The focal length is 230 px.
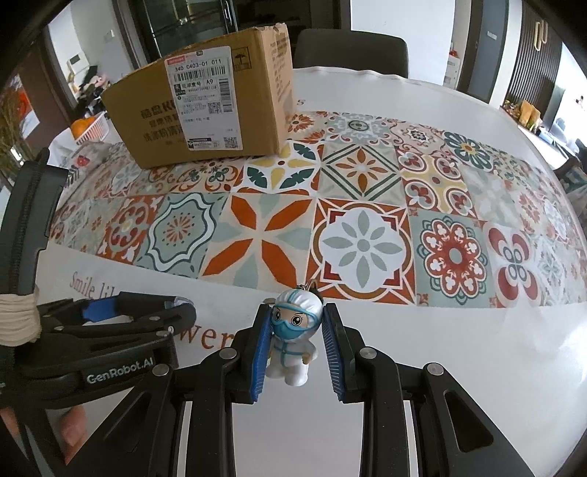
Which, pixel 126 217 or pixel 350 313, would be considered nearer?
pixel 350 313

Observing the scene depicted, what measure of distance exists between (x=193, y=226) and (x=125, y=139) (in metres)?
0.20

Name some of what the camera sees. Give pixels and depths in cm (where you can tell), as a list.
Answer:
- tiled-pattern mat (330, 220): 20.2 cm
- small white medic figurine keychain (295, 330): 10.1 cm
- white table (440, 349): 13.7 cm
- dark chair (352, 51)
- open cardboard box (206, 106): 19.0 cm

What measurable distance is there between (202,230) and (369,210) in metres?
0.16

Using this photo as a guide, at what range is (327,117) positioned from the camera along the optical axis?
297 mm

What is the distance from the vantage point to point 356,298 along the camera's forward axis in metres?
0.17

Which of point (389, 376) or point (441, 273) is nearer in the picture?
point (389, 376)

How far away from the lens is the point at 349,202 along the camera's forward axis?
8.28 inches

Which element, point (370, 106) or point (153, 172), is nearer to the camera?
point (153, 172)

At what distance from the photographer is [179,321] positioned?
0.443ft

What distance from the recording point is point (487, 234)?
17.9 cm

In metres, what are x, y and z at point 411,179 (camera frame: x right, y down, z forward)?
(0.128, -0.082, 0.221)

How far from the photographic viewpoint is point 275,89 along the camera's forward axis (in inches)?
7.42

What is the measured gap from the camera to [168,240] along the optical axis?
0.21 meters

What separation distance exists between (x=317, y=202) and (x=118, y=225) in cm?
26.0

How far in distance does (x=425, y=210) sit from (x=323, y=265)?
12.2 centimetres

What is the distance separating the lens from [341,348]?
0.08 meters

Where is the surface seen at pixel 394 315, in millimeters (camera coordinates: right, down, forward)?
(74, 48, 155)
